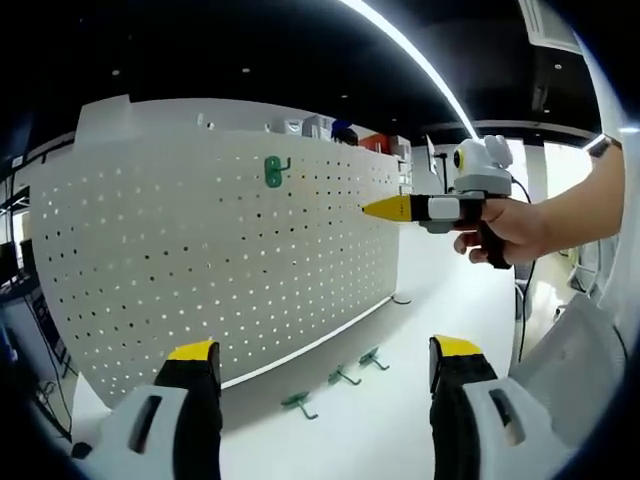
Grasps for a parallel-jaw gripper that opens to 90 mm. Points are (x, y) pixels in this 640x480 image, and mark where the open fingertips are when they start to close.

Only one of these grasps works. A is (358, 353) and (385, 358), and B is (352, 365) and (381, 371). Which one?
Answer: A

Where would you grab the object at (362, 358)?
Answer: [[361, 352], [378, 363]]

